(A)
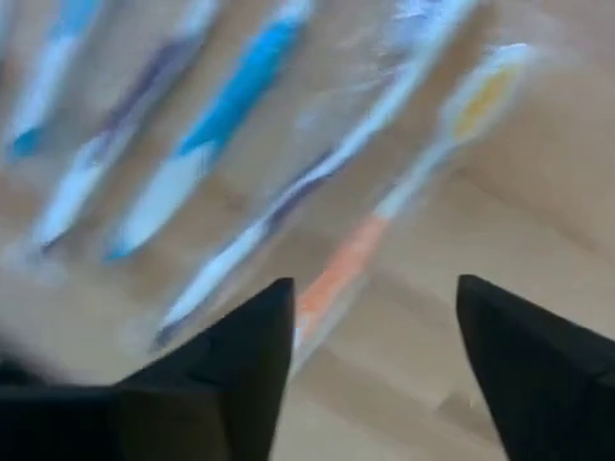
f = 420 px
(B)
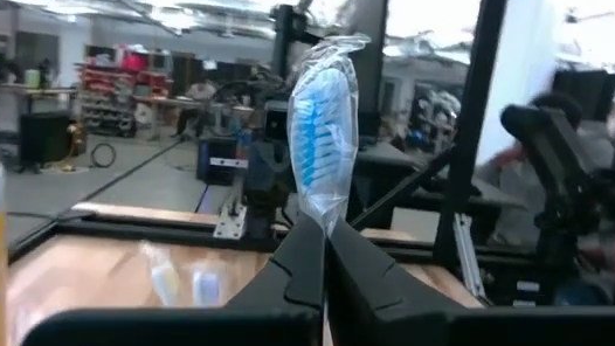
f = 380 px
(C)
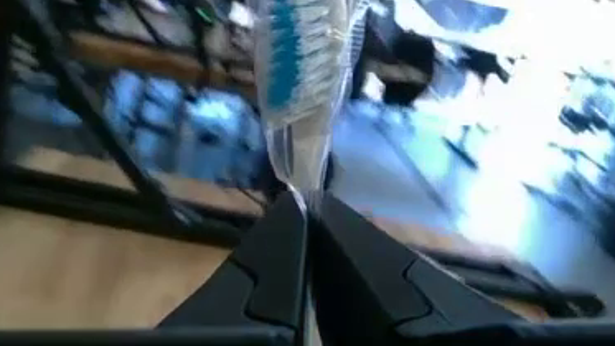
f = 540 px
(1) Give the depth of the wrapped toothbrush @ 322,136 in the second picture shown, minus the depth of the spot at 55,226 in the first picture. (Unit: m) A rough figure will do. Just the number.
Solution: -0.08
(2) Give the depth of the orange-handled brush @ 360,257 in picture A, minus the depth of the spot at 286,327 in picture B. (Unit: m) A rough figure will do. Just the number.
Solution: 0.13
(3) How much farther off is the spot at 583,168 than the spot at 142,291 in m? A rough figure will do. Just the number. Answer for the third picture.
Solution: 3.41
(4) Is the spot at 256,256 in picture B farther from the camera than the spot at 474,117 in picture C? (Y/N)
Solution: N.
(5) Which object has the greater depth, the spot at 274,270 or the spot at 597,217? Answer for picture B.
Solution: spot at 597,217
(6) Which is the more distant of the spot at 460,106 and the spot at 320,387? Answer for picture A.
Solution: spot at 320,387
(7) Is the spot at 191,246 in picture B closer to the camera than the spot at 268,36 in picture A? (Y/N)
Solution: N.
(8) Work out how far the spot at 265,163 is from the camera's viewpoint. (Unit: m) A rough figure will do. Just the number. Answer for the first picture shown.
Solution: 0.16
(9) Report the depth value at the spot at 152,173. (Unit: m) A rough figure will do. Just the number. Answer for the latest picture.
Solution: 0.63
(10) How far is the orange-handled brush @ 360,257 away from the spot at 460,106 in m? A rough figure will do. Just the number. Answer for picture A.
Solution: 0.07
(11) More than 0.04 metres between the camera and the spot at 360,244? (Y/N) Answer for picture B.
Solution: Y.
